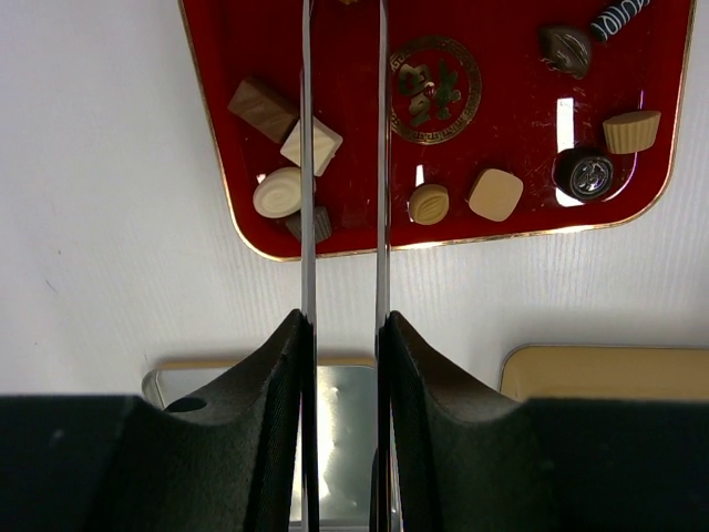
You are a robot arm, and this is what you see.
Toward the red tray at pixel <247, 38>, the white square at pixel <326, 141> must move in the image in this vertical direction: up.
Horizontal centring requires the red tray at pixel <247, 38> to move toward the right.
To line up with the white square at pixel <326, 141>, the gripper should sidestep left.
